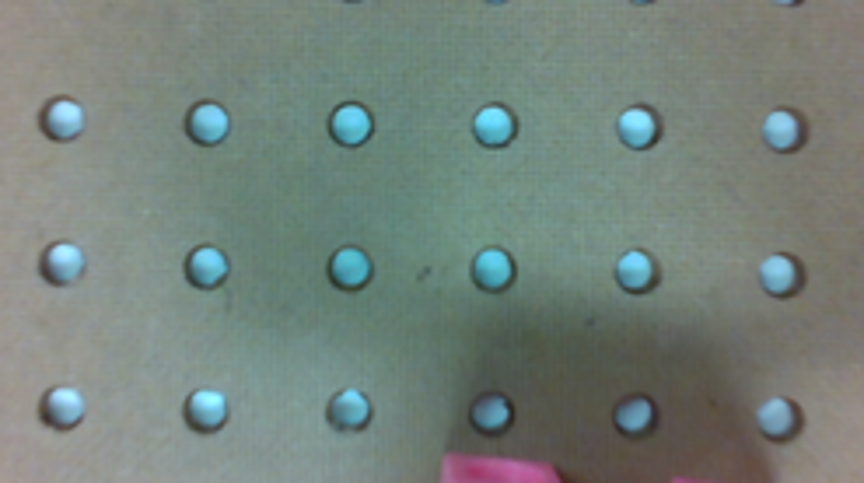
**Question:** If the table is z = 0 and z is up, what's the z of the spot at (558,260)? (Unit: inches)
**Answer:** 0.0 inches

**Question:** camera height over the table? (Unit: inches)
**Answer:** 7.4 inches

